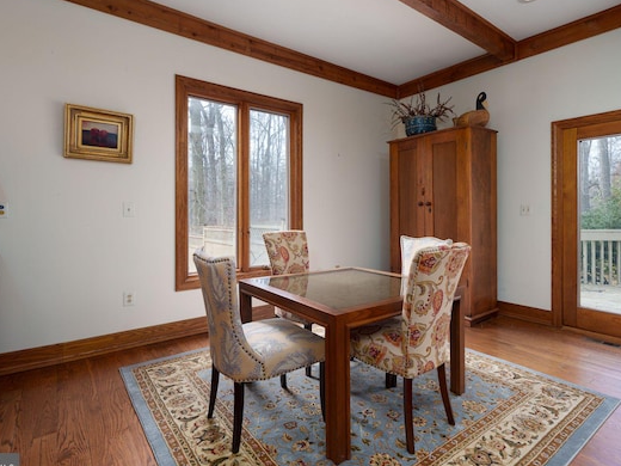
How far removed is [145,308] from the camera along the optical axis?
10.0 feet

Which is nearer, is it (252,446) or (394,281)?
(252,446)

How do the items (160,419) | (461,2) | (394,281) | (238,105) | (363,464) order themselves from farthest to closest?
1. (238,105)
2. (461,2)
3. (394,281)
4. (160,419)
5. (363,464)

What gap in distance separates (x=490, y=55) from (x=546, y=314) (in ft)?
8.97

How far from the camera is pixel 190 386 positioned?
2.33m

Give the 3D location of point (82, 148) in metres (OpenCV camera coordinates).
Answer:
(-1.71, -0.63, 2.71)

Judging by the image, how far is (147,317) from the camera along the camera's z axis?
3.08m

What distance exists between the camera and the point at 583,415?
192cm

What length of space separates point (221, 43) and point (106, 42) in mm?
971

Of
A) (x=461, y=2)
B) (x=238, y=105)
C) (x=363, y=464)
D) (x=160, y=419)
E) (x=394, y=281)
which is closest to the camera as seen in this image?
(x=363, y=464)

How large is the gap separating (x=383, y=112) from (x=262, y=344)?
380 cm

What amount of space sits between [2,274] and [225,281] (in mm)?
1958

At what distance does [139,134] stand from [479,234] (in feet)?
10.8

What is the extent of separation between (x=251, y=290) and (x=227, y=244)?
149 cm

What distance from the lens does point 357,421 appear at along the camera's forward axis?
1.91 m

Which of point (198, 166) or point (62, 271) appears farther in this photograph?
point (198, 166)

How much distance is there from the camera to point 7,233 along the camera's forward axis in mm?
2497

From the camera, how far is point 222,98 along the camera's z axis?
3.43m

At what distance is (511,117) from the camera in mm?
3662

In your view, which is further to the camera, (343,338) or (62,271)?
(62,271)

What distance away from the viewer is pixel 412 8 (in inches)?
111

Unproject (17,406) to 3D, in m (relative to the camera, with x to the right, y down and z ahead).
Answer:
(-1.67, 0.99, 2.11)

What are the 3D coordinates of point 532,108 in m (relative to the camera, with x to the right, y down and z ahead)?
(2.23, -1.25, 3.50)
